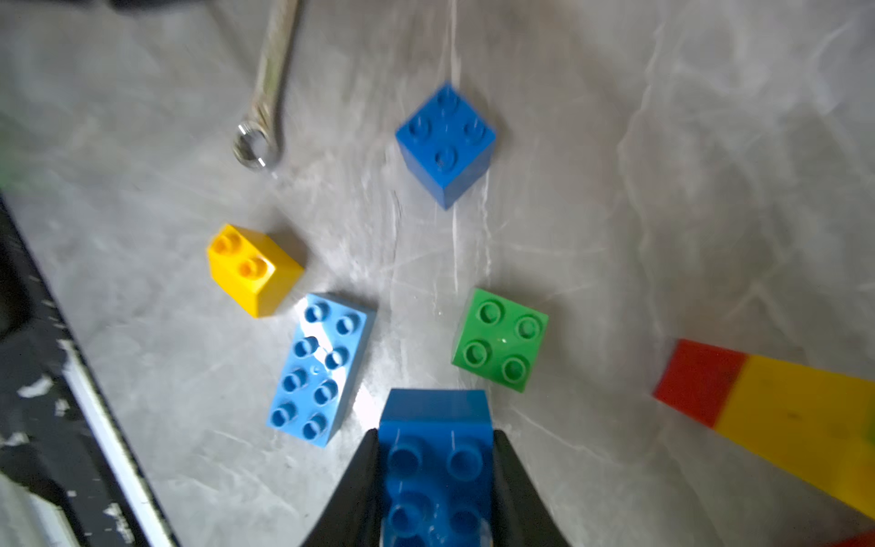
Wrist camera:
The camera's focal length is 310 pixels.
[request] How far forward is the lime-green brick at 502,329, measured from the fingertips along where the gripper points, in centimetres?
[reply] 4.0
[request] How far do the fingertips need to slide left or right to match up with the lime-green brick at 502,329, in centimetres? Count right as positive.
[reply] 2.6
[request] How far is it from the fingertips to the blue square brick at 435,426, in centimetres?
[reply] 1.6
